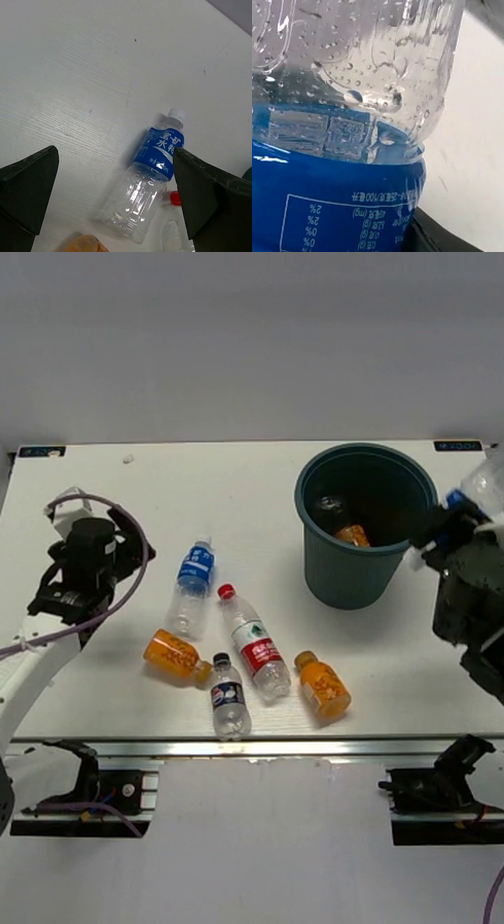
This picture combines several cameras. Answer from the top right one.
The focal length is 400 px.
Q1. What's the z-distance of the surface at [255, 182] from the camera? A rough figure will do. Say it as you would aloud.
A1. Nine centimetres

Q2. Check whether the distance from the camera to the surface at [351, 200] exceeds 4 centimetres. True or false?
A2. True

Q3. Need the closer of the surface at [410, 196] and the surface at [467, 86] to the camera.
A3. The surface at [410, 196]

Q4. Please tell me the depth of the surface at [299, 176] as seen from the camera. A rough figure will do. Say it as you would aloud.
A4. Nine centimetres

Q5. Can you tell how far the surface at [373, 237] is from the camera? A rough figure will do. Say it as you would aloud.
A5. Ten centimetres

